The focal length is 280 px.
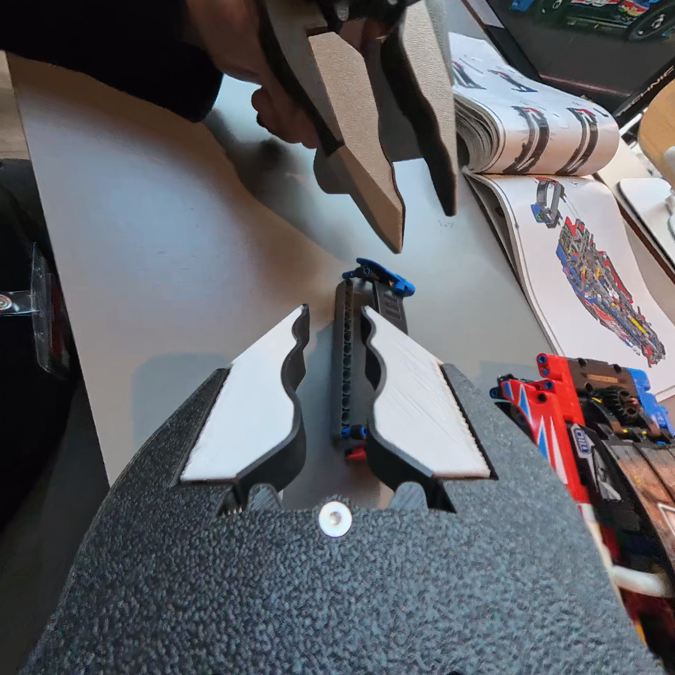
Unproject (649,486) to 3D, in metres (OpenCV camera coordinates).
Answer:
(0.148, 0.071, 0.134)

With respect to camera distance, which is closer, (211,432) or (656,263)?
(211,432)

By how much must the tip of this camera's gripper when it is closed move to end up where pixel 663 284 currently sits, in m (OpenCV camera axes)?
(0.394, -0.050, 0.189)

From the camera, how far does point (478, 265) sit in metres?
0.251

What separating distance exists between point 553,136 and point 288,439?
0.377 m

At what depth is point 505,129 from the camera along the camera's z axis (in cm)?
25.3

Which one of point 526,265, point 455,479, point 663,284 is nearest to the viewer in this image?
point 455,479

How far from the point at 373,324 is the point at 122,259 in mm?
147

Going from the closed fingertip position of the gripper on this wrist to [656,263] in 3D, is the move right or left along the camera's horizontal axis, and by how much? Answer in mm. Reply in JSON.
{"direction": "right", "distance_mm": 401}

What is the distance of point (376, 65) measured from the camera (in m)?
0.158

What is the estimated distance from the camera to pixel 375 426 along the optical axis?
74 millimetres

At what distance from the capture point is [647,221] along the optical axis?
0.383m

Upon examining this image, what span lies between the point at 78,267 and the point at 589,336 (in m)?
0.388

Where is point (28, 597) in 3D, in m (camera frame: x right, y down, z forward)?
(-0.178, 0.150, 0.163)

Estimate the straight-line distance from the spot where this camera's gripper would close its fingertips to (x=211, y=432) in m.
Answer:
0.095

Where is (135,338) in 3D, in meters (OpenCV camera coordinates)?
(-0.105, 0.000, 0.148)

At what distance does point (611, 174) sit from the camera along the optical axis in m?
0.408

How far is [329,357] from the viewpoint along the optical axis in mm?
178

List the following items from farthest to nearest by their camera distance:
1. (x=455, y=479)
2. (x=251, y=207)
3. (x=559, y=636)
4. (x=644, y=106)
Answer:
(x=644, y=106)
(x=251, y=207)
(x=455, y=479)
(x=559, y=636)

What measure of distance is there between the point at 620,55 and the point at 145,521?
654 mm

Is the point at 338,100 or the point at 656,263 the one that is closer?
the point at 338,100

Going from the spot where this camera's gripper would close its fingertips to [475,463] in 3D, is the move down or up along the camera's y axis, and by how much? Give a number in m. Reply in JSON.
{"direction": "down", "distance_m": 0.043}

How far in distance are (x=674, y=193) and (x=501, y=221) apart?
0.385m

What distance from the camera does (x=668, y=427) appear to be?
0.180 m

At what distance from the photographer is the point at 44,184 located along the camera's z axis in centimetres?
16.0

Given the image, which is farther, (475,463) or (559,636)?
(475,463)

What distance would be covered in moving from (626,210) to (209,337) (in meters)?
0.544
